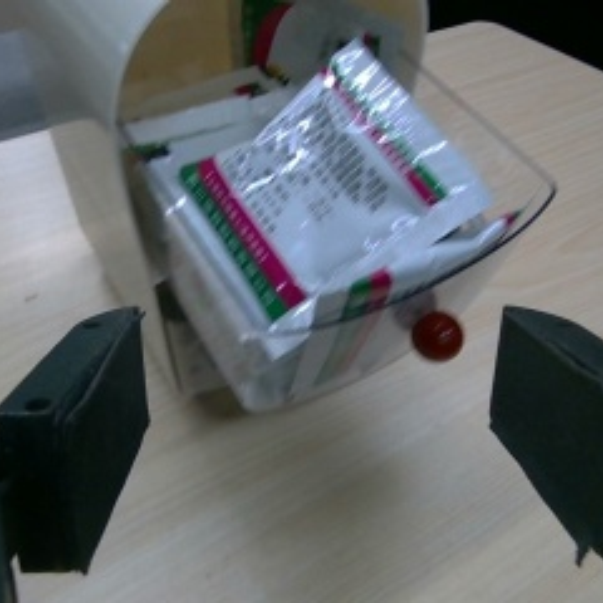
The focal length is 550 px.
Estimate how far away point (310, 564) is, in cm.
24.6
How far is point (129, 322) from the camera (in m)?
0.094
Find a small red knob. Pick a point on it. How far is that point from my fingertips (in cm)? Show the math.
Where the fingertips would meet: at (322, 338), depth ~ 11.4 cm
Small red knob: at (438, 332), depth ~ 17.6 cm
Ahead = object depth - fingertip depth = 17.6 - 11.4 = 6.2 cm
Right of the fingertips ~ 4.3 cm
Down from the fingertips ~ 0.2 cm
Total distance = sqrt(ahead**2 + right**2 + down**2) = sqrt(6.2**2 + 4.3**2 + 0.2**2) = 7.5 cm
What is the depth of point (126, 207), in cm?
19.3
